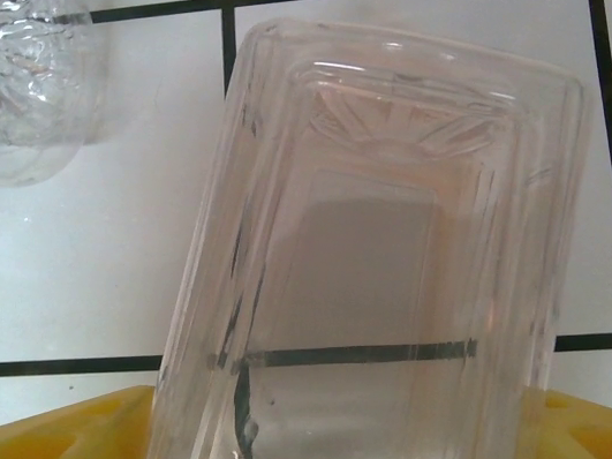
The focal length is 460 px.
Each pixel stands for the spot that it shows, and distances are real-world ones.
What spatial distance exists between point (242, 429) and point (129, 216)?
65 mm

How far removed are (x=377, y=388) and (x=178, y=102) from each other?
9.4cm

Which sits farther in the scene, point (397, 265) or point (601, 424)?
point (397, 265)

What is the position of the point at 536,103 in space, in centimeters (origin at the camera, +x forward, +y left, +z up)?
(11.8, -6.0, 3.3)

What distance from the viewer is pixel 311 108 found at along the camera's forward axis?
0.407ft

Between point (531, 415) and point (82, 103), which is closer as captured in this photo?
point (531, 415)

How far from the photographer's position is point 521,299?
11.2 cm

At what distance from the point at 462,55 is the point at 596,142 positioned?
1.62 inches

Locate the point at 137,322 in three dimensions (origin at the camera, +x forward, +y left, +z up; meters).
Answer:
(0.122, 0.045, -0.025)

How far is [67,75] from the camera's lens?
124mm

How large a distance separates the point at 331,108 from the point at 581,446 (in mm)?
93

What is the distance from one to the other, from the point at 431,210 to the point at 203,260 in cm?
6.2

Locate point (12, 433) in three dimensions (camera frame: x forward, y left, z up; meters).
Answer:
(0.070, 0.046, -0.032)

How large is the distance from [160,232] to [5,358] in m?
0.055

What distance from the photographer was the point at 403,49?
124mm

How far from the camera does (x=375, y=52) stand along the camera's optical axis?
0.409 ft

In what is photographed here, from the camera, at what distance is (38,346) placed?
4.86 inches

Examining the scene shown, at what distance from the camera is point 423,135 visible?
0.120m

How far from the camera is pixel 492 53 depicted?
0.399ft

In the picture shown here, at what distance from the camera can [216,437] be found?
115mm
